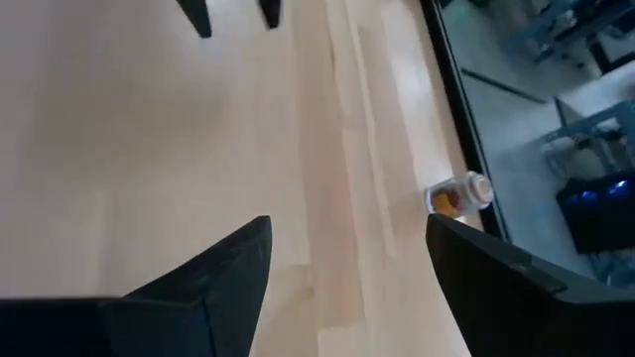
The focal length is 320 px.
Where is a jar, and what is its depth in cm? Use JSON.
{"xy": [459, 196], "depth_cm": 32.3}
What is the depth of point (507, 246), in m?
0.08
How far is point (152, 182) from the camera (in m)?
0.22
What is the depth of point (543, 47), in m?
3.31
